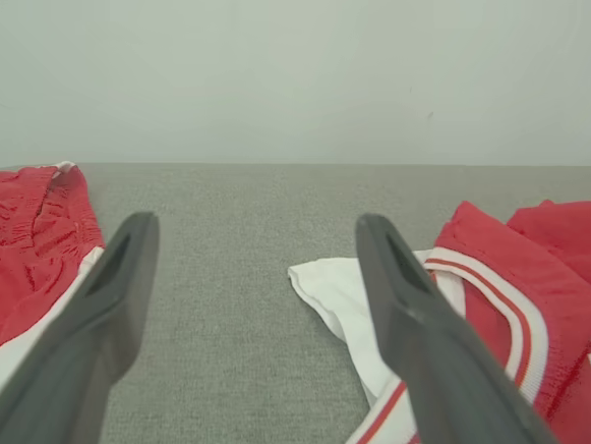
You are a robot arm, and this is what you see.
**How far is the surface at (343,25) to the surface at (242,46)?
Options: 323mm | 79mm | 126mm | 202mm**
126mm

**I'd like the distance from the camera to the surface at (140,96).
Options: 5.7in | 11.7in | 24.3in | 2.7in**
24.3in

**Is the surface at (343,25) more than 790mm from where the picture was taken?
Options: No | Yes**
No

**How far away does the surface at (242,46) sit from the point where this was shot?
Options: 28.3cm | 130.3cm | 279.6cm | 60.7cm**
60.7cm

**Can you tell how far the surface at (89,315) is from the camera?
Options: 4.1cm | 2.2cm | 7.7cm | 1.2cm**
7.7cm

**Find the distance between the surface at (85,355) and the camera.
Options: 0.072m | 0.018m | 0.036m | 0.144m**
0.072m

